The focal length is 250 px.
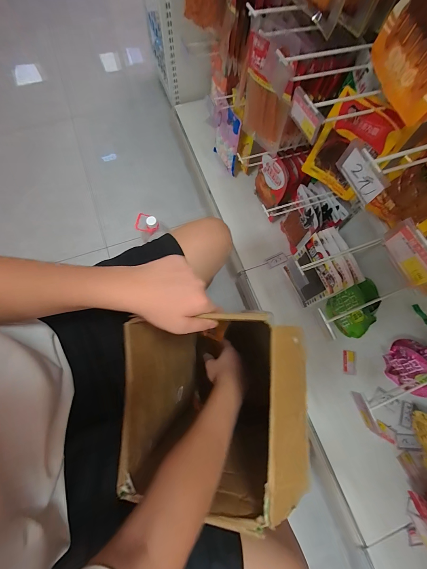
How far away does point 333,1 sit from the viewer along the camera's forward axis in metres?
0.417

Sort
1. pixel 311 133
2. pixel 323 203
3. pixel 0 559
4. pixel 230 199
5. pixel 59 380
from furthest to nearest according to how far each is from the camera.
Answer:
pixel 230 199
pixel 323 203
pixel 311 133
pixel 59 380
pixel 0 559

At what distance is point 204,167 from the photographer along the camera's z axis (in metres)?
1.235

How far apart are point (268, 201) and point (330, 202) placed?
0.229m

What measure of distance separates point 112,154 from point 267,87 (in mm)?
1826

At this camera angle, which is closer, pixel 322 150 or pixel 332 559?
pixel 322 150

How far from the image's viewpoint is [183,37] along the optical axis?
1.007 meters

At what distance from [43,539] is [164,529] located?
120 millimetres

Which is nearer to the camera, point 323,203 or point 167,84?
point 323,203

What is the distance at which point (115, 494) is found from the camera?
359mm

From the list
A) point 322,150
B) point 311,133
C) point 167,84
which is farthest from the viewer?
point 167,84

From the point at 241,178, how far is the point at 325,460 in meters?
1.185

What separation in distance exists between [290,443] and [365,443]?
74.7cm

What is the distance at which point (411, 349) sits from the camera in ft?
2.158

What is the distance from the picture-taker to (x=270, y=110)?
0.637 meters

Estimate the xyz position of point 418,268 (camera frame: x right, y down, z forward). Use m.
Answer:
(0.254, -0.020, 0.311)

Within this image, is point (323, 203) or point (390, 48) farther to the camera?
point (323, 203)

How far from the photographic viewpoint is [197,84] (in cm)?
117.5

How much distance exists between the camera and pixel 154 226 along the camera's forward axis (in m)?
0.792

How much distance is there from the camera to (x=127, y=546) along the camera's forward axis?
246mm

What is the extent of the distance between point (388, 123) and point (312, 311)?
2.074 feet

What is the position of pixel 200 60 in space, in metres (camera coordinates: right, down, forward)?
(-0.054, -0.931, 1.038)

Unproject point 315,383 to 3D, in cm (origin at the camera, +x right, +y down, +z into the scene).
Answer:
(41.0, 39.8, 100.6)
